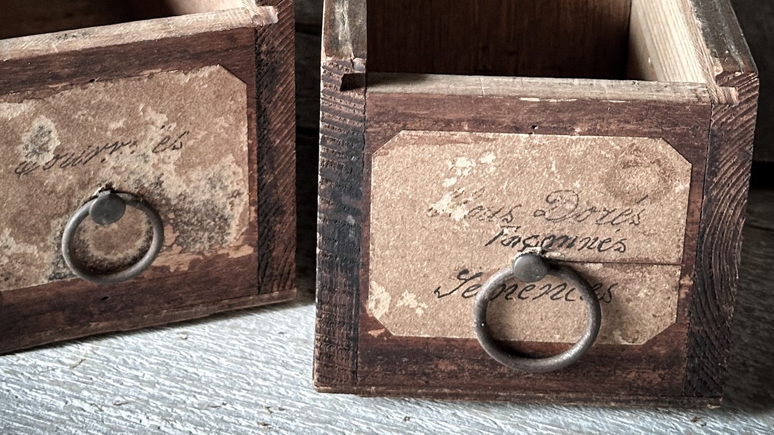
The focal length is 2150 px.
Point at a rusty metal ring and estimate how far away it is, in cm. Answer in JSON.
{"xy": [535, 275], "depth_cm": 56.3}
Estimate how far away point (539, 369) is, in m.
0.573
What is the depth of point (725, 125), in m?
0.554
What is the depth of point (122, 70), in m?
0.576
